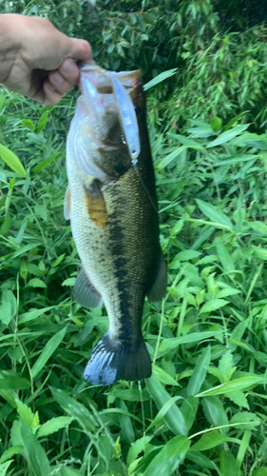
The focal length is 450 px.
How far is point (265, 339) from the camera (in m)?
0.814
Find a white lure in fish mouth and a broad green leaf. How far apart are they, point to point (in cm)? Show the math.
White lure in fish mouth: pixel (118, 99), depth ≈ 47.6 cm
Broad green leaf: pixel (235, 386), depth ≈ 64.2 cm
Gap across the image ≈ 38.8 cm
Depth gap = 64.2 - 47.6 = 16.6 cm
Total distance = sqrt(gap across the image^2 + depth gap^2) = sqrt(38.8^2 + 16.6^2) = 42.2 cm
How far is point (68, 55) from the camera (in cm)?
60.0
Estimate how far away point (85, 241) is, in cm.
54.6
